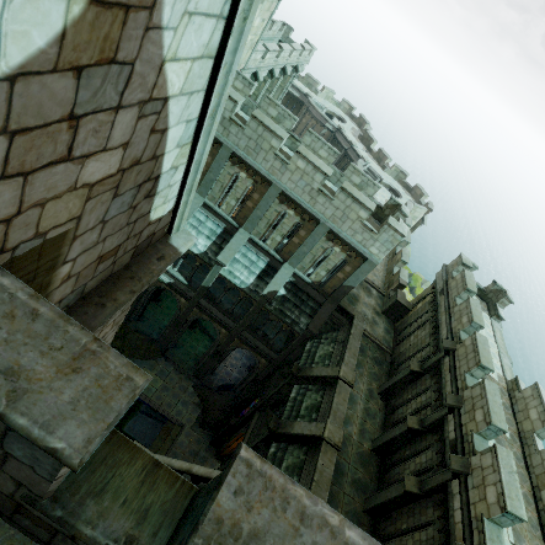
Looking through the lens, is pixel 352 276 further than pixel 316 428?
Yes

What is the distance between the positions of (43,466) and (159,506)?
3.21 ft

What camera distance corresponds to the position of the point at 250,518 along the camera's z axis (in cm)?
242

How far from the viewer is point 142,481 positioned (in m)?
2.98

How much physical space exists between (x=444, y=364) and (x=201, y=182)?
15392 mm

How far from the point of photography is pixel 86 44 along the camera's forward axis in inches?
80.3

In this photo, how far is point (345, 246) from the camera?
2107 cm

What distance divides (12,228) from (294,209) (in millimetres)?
18881

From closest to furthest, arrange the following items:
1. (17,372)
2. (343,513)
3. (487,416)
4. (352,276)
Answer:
(17,372) < (487,416) < (343,513) < (352,276)

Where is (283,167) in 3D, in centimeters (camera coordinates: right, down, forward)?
(59, -527, 1985)

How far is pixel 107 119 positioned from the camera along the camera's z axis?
8.73ft

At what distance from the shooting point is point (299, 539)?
8.14ft

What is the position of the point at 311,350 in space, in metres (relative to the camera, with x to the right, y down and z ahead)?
(2.23, 4.33, 21.93)

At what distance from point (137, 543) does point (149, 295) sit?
24349 millimetres

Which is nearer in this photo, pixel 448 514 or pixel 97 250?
pixel 97 250

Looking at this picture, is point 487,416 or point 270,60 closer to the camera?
point 487,416

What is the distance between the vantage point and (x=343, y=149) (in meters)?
49.3

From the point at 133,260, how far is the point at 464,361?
15609 millimetres

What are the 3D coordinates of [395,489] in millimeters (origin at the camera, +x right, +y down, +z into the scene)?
(4614, 8081, 14535)

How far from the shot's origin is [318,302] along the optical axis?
76.1ft

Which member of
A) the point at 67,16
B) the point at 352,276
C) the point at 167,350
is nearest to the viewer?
the point at 67,16

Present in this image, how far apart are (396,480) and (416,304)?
12.2 metres

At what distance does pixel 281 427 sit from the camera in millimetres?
16723
